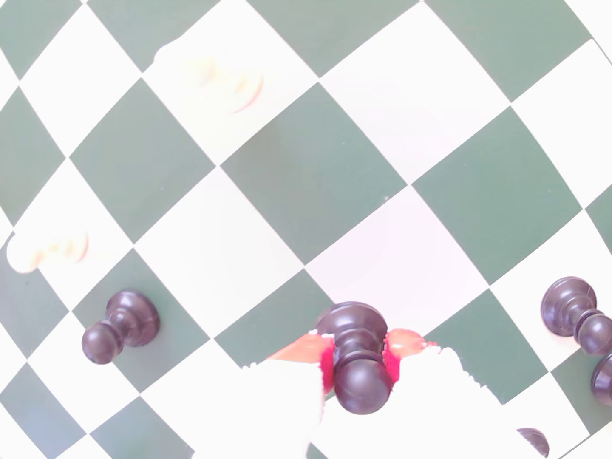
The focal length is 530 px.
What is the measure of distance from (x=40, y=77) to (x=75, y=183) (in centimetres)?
4.1

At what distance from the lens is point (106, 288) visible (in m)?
0.157

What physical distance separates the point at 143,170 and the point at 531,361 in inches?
5.17

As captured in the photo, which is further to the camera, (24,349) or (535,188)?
(24,349)

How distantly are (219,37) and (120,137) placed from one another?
42 millimetres

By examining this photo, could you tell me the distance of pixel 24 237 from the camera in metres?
0.129

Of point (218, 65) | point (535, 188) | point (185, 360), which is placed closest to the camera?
point (218, 65)

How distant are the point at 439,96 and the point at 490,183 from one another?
0.028 meters

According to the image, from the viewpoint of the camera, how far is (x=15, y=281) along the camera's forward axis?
0.532 ft

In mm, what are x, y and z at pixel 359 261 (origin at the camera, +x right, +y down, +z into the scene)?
(15, 9, 145)

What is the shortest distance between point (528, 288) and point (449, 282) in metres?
0.024

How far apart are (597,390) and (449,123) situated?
0.323 feet

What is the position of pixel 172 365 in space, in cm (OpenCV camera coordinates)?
(-4.3, 4.3, 15.9)

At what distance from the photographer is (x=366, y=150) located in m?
0.139

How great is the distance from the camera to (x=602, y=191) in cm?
13.3

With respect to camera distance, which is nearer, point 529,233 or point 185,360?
point 529,233

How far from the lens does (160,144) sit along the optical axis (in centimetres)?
14.6

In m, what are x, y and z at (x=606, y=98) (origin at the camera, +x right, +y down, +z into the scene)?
(0.087, -0.040, 0.127)

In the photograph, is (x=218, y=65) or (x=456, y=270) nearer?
(x=218, y=65)

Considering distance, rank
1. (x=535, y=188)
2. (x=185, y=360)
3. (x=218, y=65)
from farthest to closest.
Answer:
(x=185, y=360) > (x=535, y=188) > (x=218, y=65)

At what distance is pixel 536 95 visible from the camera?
0.130m

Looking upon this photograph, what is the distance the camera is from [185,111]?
5.63 inches

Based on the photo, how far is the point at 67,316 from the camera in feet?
0.529
